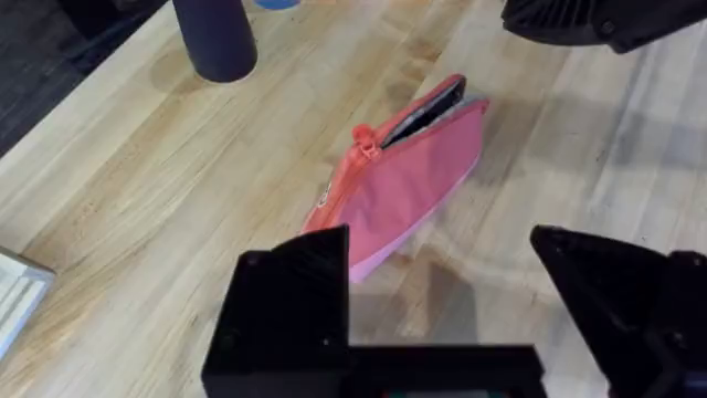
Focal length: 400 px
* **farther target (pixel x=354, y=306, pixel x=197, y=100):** pixel x=197, y=100
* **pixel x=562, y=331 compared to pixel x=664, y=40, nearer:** pixel x=562, y=331
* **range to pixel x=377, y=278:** 39.2 centimetres
